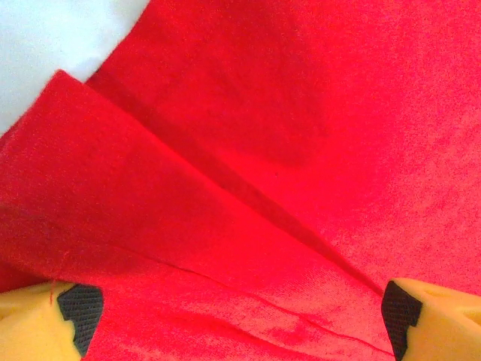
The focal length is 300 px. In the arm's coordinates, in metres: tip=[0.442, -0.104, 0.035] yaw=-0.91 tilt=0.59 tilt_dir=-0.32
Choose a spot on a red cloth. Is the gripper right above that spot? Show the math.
Red cloth: pixel (264, 159)
Spot straight below the gripper: (215, 270)
Offset right in the image ≈ 0.018 m
Offset up in the image ≈ 0.040 m
Image right, in the arm's axes = (cos(yaw), sin(yaw)) = (cos(-0.91), sin(-0.91)) = (0.614, -0.790)
Image up, in the arm's axes = (-sin(yaw), cos(yaw)) = (0.790, 0.614)
Move = offset right * image right + offset up * image up = 0.018 * (0.614, -0.790) + 0.040 * (0.790, 0.614) = (0.043, 0.010) m
Target = tip + move = (0.442, -0.104) + (0.043, 0.010) = (0.485, -0.094) m
Length of the move = sqrt(0.043^2 + 0.010^2) = 0.044 m
Lined up (within 0.02 m)? 0.044 >= 0.02, so no
